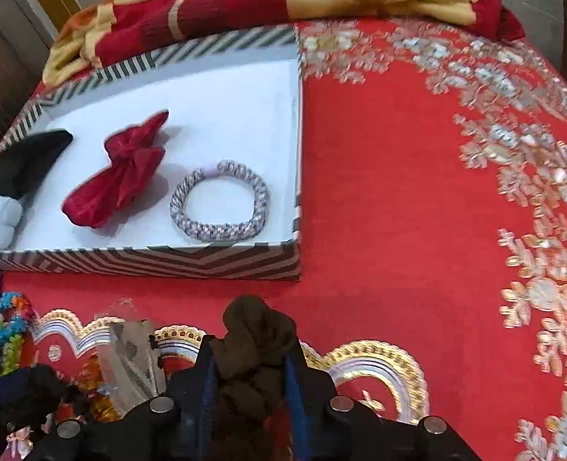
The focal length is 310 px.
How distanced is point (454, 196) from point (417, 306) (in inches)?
2.93

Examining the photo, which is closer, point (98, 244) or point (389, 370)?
point (389, 370)

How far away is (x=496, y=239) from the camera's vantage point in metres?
0.15

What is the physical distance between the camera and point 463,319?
127 mm

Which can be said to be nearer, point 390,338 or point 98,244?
point 390,338

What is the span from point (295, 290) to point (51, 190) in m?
0.23

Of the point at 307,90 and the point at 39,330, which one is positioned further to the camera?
the point at 307,90

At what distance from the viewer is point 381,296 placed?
0.455 feet

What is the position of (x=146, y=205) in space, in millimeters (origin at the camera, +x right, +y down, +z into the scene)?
(-88, -18, 187)

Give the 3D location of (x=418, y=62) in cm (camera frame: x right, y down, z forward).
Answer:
(13.3, -16.3, 24.6)

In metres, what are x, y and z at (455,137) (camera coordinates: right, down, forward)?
(0.123, -0.069, 0.189)

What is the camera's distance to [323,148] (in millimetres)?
194

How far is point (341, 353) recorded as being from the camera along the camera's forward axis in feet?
0.42

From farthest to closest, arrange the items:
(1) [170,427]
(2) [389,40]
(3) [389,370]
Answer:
1. (2) [389,40]
2. (3) [389,370]
3. (1) [170,427]

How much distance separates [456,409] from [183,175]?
205 millimetres

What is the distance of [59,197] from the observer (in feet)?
0.70

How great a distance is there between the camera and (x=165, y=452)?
0.187 ft

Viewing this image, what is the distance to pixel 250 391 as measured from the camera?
0.330 ft

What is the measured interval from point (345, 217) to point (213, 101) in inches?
6.06

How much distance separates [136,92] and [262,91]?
5.65 inches

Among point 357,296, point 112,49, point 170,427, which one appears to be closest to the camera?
point 170,427

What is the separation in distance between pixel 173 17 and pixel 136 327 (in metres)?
0.37

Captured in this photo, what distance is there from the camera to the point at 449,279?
138mm
